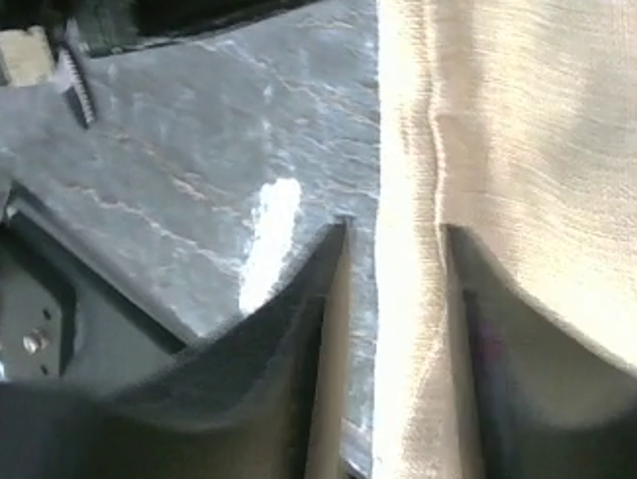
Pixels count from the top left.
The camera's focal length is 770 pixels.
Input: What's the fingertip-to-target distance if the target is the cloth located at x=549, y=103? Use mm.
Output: My estimate: 46 millimetres.
